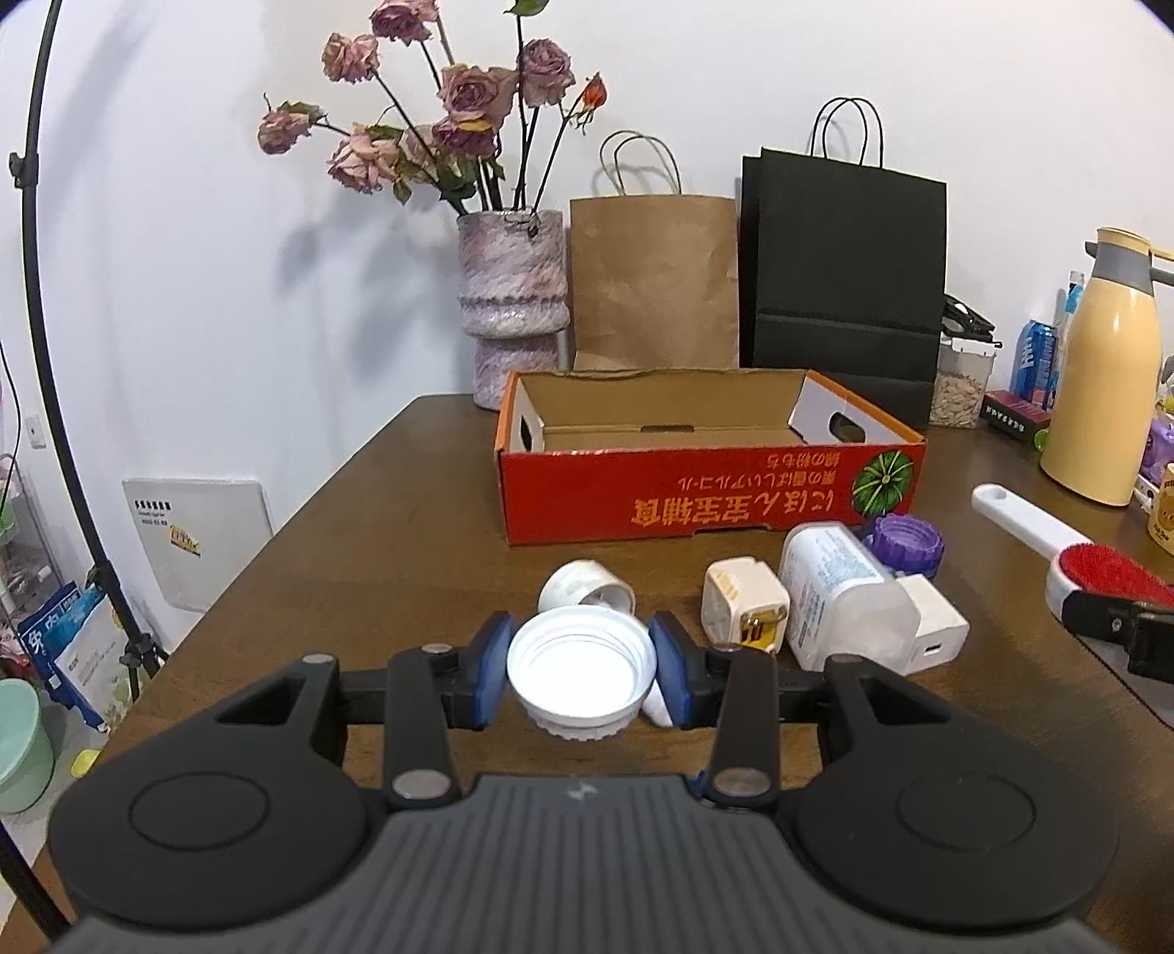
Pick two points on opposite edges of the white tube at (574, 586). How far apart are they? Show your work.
True span ≈ 4.4 cm
Edges: (543, 586), (630, 587)
Apparent span = √((630 - 543)² + (587 - 586)²) = 87 px
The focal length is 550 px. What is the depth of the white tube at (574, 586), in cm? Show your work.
Depth = focal length × true span / apparent span = 550 × 4.4 / 87 = 27.8 cm
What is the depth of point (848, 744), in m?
0.068
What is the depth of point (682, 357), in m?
0.641
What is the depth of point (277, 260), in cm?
68.6
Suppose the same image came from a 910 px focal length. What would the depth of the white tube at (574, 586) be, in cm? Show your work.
Depth = focal length × true span / apparent span = 910 × 4.4 / 87 = 46.0 cm
